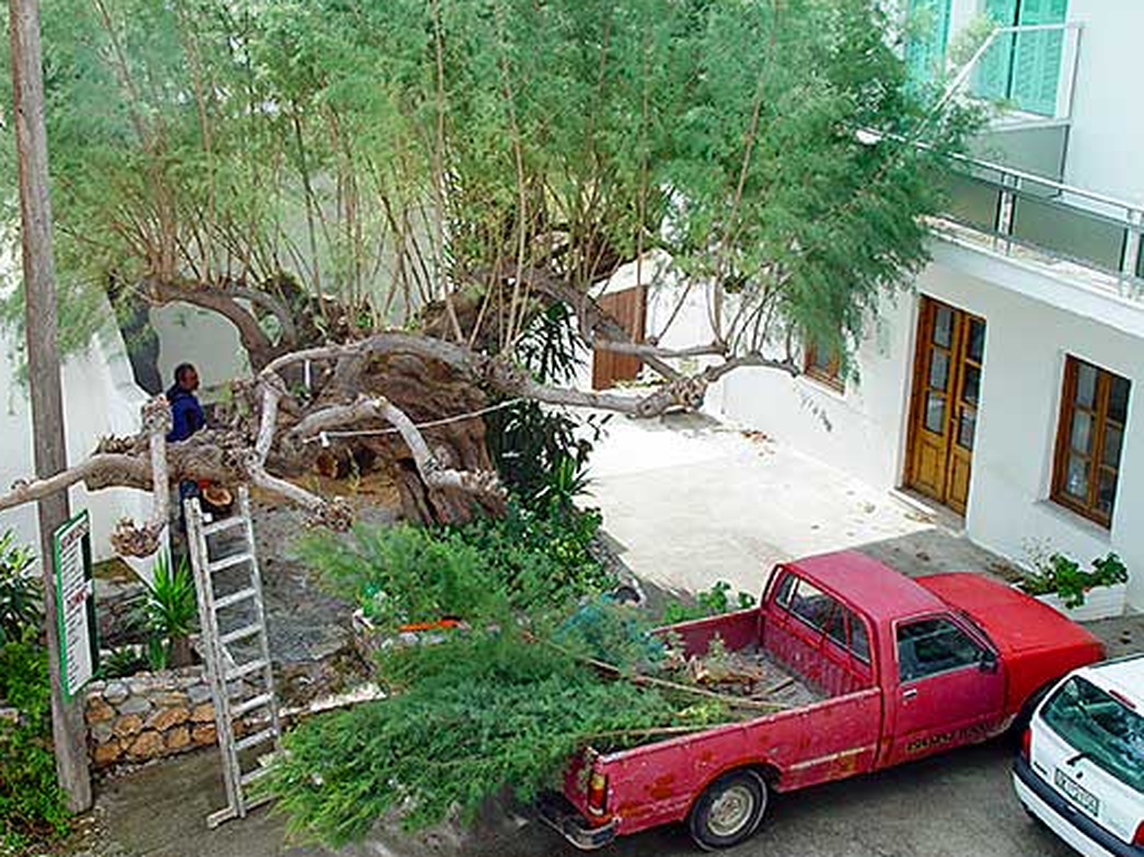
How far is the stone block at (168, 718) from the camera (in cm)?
1048.4
